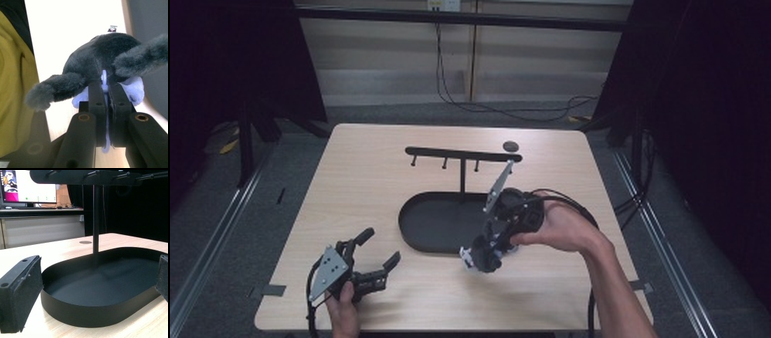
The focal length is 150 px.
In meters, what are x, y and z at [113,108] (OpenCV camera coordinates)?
(0.015, 0.013, 0.076)

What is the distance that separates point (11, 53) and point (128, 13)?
9.07 inches

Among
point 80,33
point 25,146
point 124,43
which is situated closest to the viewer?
point 25,146

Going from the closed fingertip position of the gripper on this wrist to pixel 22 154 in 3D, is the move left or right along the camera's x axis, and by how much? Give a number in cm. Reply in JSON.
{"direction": "left", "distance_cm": 3.5}

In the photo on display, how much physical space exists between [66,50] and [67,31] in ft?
0.097

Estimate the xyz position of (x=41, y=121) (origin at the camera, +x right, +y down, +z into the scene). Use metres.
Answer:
(-0.088, 0.077, 0.316)

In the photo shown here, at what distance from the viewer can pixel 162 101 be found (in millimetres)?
219

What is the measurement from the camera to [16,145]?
339 mm

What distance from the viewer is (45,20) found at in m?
0.257

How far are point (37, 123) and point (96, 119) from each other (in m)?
0.279

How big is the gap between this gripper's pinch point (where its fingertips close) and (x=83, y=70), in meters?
0.022

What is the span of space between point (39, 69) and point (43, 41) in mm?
48

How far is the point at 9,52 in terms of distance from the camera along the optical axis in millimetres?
306

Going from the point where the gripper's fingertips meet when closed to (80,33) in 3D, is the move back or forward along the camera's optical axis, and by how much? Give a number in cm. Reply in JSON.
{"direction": "forward", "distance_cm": 13.2}

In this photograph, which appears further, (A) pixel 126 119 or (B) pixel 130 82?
(B) pixel 130 82

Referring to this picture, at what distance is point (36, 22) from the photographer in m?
0.260

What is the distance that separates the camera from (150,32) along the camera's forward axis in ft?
0.723

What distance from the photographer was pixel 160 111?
0.719 ft

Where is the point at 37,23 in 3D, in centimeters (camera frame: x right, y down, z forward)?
(-7.9, -10.3, 26.0)

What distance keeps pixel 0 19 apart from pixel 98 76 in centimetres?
33.5

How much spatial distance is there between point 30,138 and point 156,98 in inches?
10.69

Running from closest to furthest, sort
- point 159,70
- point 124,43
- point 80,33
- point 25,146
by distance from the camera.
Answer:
point 25,146, point 124,43, point 159,70, point 80,33

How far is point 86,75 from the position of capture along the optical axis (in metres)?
0.117

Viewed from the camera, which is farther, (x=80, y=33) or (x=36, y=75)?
(x=36, y=75)

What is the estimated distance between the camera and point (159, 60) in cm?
8.3

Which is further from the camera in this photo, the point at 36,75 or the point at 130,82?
the point at 36,75

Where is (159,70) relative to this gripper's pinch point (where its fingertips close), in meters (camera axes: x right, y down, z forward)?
(0.098, -0.026, 0.107)
